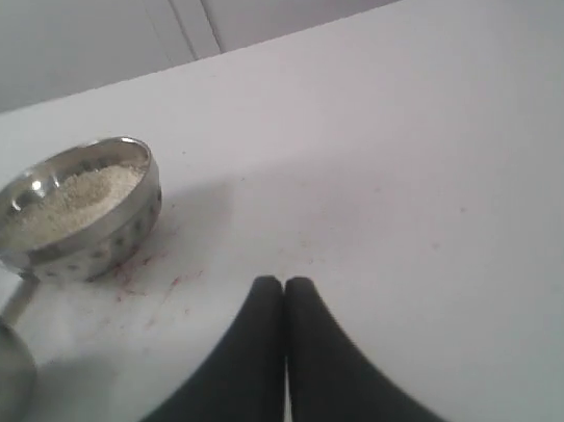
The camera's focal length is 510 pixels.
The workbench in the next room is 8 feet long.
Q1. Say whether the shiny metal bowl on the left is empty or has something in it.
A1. Has something in it

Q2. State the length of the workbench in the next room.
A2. 8 feet

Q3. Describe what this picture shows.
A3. A white tabletop with a shiny metal bowl of pale, grainy material on the left, some small red marks near it, part of another metal object in the lower left corner, and a dark gripper at the bottom.

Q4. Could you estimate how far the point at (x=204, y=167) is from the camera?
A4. 49.7 centimeters

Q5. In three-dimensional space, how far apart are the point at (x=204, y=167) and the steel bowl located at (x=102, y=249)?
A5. 15.0 centimeters

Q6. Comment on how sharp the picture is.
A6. Soft and slightly blurry

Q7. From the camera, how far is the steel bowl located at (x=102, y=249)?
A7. 37.7 centimeters

